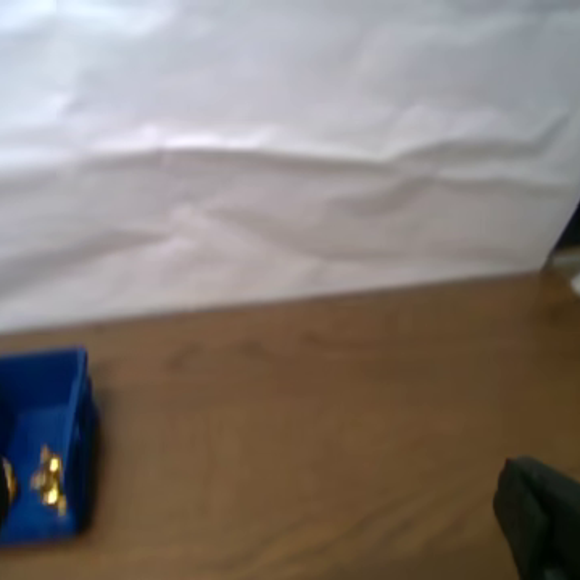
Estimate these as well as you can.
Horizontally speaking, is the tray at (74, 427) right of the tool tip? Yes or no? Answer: no
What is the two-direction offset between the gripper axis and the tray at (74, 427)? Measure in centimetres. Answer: 16.0 cm left, 23.8 cm down
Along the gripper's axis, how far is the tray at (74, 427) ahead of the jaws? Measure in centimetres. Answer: 26.4 cm
